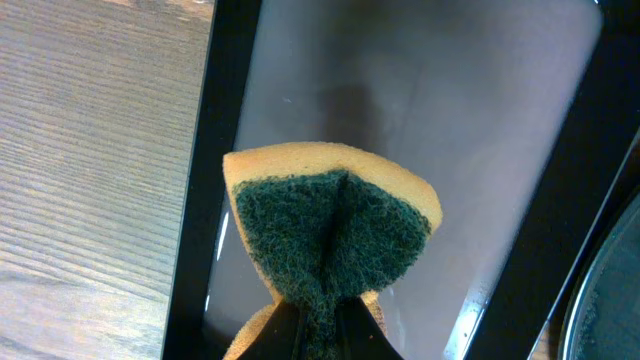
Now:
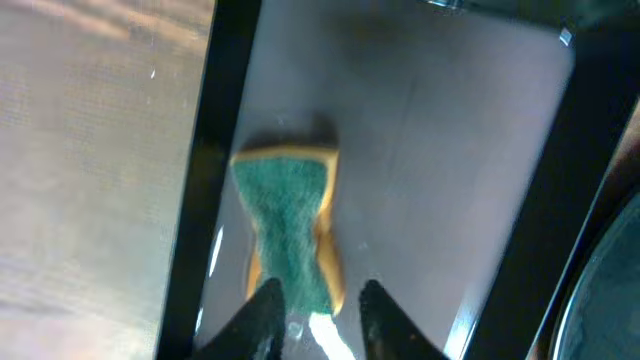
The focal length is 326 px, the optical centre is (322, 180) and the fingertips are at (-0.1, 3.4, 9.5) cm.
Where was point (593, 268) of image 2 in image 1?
[611, 246]
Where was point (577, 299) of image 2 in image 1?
[591, 280]
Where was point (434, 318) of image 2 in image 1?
[444, 300]
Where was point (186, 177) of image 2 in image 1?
[191, 163]
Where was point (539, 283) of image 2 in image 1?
[556, 256]
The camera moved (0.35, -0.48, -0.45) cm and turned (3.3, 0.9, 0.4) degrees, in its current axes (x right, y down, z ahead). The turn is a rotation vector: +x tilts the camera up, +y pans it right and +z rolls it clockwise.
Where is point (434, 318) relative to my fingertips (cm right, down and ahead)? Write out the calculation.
In image 1: (444, 300)
Lens distortion: small
Without the rotation = (444, 300) rotated by (-3.3, -0.9, -0.4) degrees = (442, 320)
Shift in x = 442 - 434 = 8 px, too small to triangulate
Estimated depth ≈ 20.3 cm
Right of the camera = (x - centre x) × depth / focal length = (434 - 322) × 20.3 / 326 = 7.0 cm
Down from the camera = (y - centre y) × depth / focal length = (318 - 180) × 20.3 / 326 = 8.6 cm
From the fingertips = (right, down, depth) - fingertips = (7.0, 8.6, 20.3) - (-0.1, 3.4, 9.5) = (7.1, 5.2, 10.8) cm
Is that point where the fingertips would close? no
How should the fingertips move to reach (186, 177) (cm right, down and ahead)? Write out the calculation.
In image 1: (191, 163)
Lens distortion: small
Without the rotation = (191, 163) rotated by (-3.3, -0.9, -0.4) degrees = (185, 183)
Shift in y = 183 - 177 = 6 px, too small to triangulate
Estimated depth ≈ 15.1 cm
Right of the camera = (x - centre x) × depth / focal length = (186 - 322) × 15.1 / 326 = -6.3 cm
Down from the camera = (y - centre y) × depth / focal length = (177 - 180) × 15.1 / 326 = -0.1 cm
From the fingertips = (right, down, depth) - fingertips = (-6.3, -0.1, 15.1) - (-0.1, 3.4, 9.5) = (-6.2, -3.5, 5.6) cm
Is that point where the fingertips would close? no
